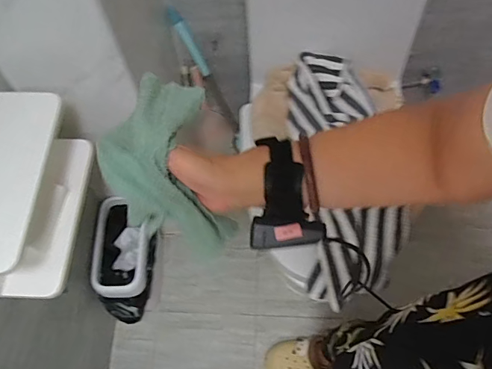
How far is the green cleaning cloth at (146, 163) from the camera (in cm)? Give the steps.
Endpoints: (154, 74), (196, 249)
True span ≈ 17.8 cm
Span in the image = √((196 − 154)² + (249 − 74)²) = 180 px
Focal length ≈ 420 px
Distance from the camera = focal length × true span ÷ span in the image = 420 × 17.8 ÷ 180 = 41.5 cm
